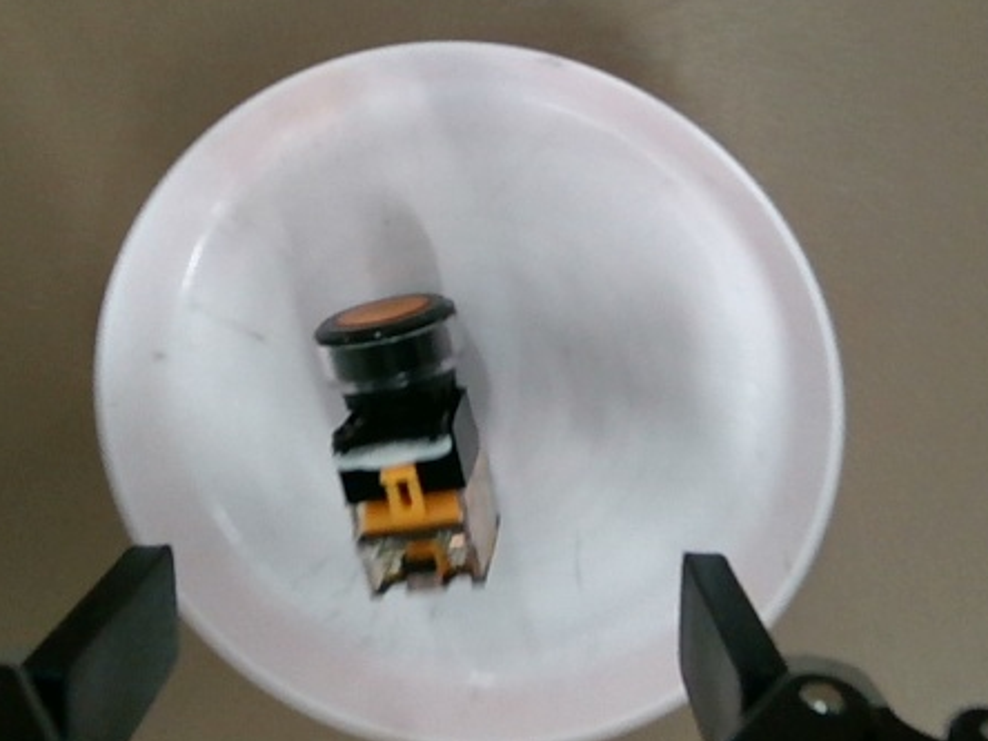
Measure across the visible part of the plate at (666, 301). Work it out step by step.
Physical size: about 18.5 cm
Edges: (196, 631), (737, 165)
Size in the image = sqrt((737 - 196)^2 + (631 - 165)^2) = 714 px
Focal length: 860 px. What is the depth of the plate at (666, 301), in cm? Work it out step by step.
Distance from the camera = focal length * physical size / size in the image = 860 * 18.5 / 714 = 22.3 cm
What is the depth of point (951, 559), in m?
0.23
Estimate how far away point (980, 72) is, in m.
0.20
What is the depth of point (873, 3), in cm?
20.1
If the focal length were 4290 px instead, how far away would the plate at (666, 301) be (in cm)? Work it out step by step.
Distance from the camera = focal length * physical size / size in the image = 4290 * 18.5 / 714 = 111.2 cm
